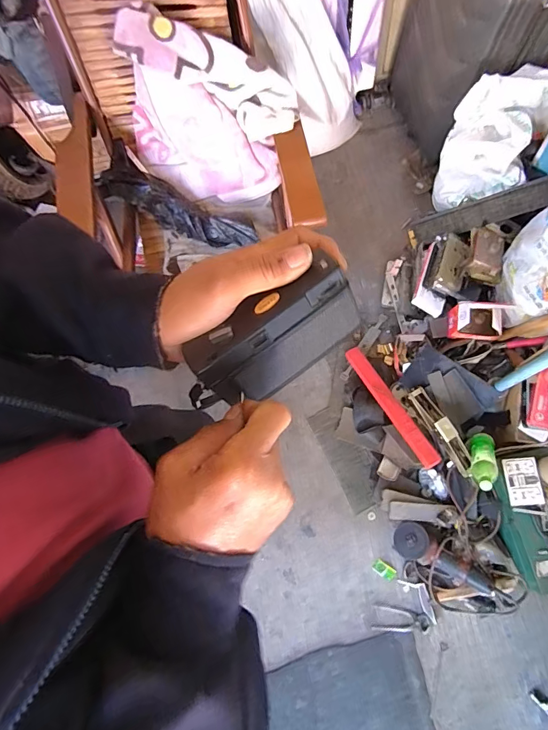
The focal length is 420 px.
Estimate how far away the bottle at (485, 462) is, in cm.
111.7
